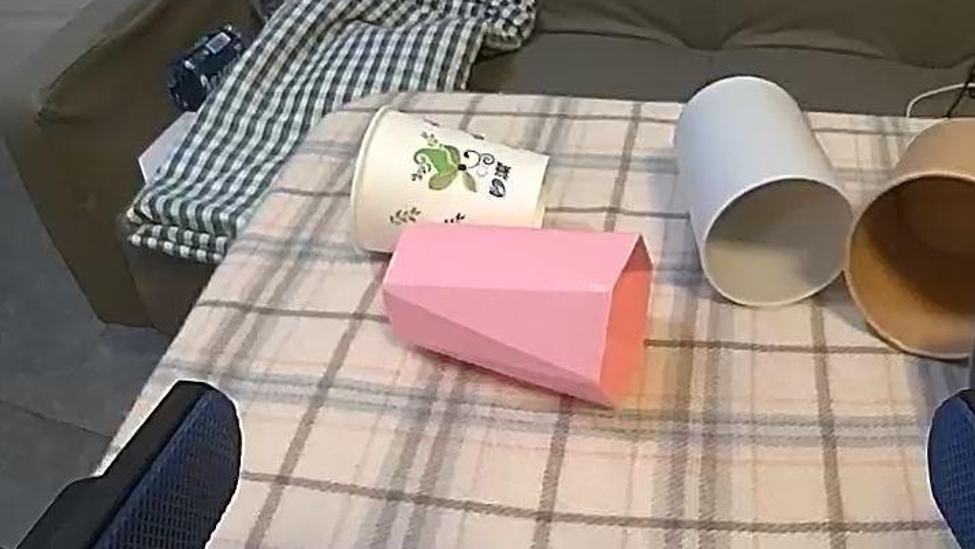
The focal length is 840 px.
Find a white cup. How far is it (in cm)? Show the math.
Position in the image: (419, 170)
Opposite edges: (354, 176), (541, 194)
Apparent span = √((541 - 354)² + (194 - 176)²) = 188 px
Real span ≈ 8.2 cm
Distance = focal length × real span / apparent span = 840 × 8.2 / 188 = 36.6 cm
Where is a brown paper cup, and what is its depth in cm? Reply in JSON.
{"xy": [951, 232], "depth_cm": 37.9}
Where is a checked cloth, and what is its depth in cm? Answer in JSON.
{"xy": [395, 22], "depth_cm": 96.7}
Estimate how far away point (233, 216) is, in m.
0.713
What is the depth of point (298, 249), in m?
0.398
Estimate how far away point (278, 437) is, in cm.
30.1
